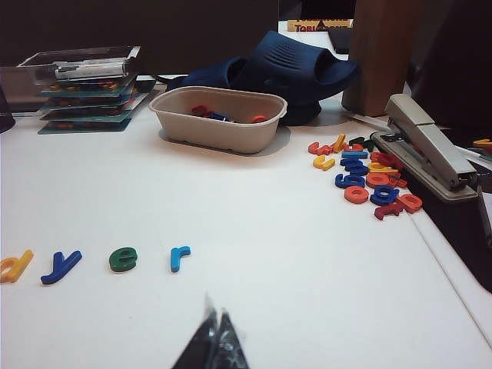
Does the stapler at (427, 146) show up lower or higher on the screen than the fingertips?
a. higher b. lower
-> a
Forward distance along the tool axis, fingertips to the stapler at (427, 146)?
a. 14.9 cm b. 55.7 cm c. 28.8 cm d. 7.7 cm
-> c
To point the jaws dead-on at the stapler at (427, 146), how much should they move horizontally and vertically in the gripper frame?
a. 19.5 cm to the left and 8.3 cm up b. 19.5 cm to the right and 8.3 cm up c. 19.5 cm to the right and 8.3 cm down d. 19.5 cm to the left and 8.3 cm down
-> c
